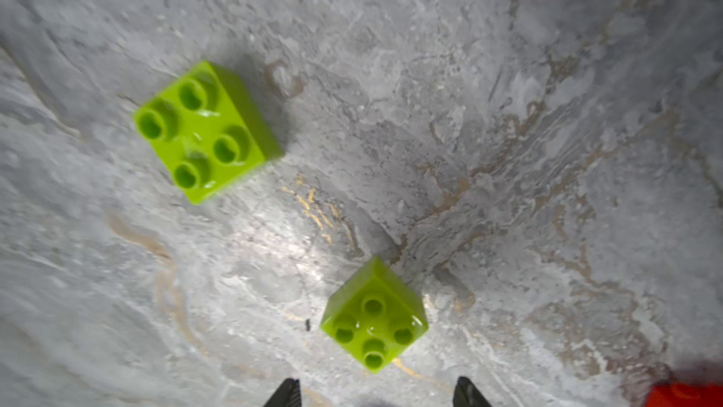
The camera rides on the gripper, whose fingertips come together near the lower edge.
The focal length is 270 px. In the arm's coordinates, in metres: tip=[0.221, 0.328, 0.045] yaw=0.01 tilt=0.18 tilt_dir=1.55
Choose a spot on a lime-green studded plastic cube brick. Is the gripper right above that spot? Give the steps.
Lime-green studded plastic cube brick: at (207, 133)
Going straight down, the gripper lands at: (380, 368)
Offset right in the picture ≈ -0.056 m
Offset up in the picture ≈ 0.081 m
Picture right, in the arm's axes = (cos(yaw), sin(yaw)) = (cos(0.01), sin(0.01)) = (1.000, 0.010)
Picture up, in the arm's axes = (-sin(yaw), cos(yaw)) = (-0.010, 1.000)
Move = offset right · picture right + offset up · picture up = -0.056 · (1.000, 0.010) + 0.081 · (-0.010, 1.000) = (-0.057, 0.080) m
New position = tip + move = (0.221, 0.328) + (-0.057, 0.080) = (0.164, 0.408) m
Distance to move = √((-0.057)² + 0.080²) = 0.098 m
Lined up (within 0.02 m)? 0.098 ≥ 0.02, so no
